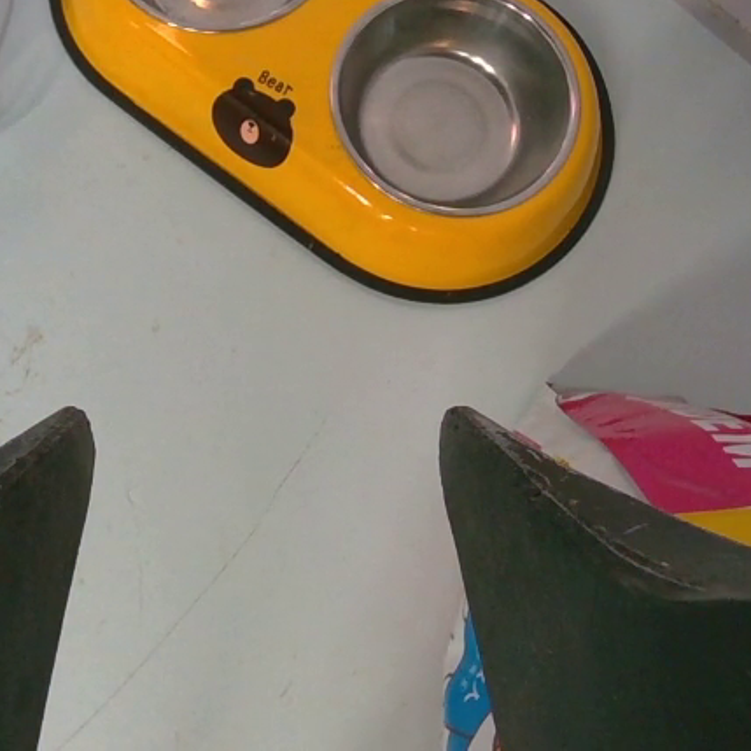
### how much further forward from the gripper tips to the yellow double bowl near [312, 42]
~31.2 centimetres

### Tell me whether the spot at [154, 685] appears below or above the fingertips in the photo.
below

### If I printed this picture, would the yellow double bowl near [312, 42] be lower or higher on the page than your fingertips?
higher

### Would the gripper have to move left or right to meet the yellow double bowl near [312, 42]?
right

